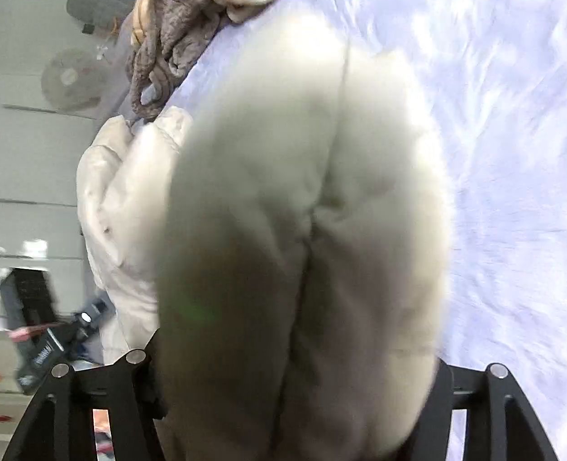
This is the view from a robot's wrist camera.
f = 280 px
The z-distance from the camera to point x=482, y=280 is 10.6 centimeters.
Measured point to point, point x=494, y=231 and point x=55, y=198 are 231.5 centimeters apart.
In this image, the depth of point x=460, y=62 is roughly 10.5 centimeters.
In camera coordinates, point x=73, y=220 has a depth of 162.6 centimeters.
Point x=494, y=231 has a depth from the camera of 10.3 centimeters.
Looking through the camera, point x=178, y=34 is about 31.9 centimeters away.
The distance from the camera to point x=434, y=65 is 11.6 centimeters.
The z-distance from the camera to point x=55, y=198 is 154.8 centimeters.
